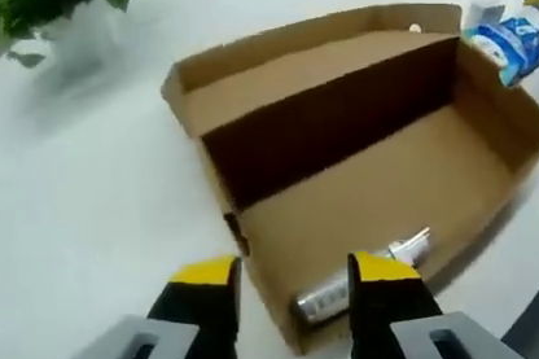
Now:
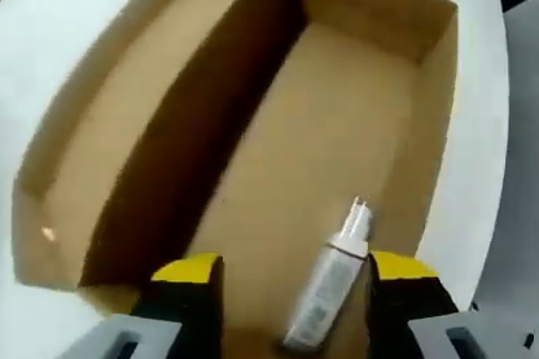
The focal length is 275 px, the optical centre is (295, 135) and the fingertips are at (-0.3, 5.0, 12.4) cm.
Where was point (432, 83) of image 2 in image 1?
[511, 185]
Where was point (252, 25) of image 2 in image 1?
[404, 79]
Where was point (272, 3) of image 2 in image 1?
[429, 71]
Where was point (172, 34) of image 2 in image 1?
[347, 53]
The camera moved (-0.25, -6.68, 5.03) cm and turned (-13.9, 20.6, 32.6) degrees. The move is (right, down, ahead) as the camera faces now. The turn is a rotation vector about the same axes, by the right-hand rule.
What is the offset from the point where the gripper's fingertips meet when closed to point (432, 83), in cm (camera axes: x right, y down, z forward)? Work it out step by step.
Same point in image 1: (511, 185)
Lens distortion: too large to triangulate
Depth ~ 19.3 cm
Right of the camera ~ 10.7 cm
Down from the camera ~ -4.0 cm
Offset = (right, down, depth) - fingertips = (10.7, -4.0, 19.3) - (-0.3, 5.0, 12.4) = (11.0, -9.0, 6.9) cm
Would the fingertips close on that exact spot? no
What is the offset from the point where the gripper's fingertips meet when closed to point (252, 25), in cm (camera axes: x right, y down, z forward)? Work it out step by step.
Same point in image 1: (404, 79)
Lens distortion: too large to triangulate
Depth ~ 20.0 cm
Right of the camera ~ -3.4 cm
Down from the camera ~ -8.6 cm
Offset = (right, down, depth) - fingertips = (-3.4, -8.6, 20.0) - (-0.3, 5.0, 12.4) = (-3.1, -13.6, 7.6) cm
Would the fingertips close on that exact spot? no
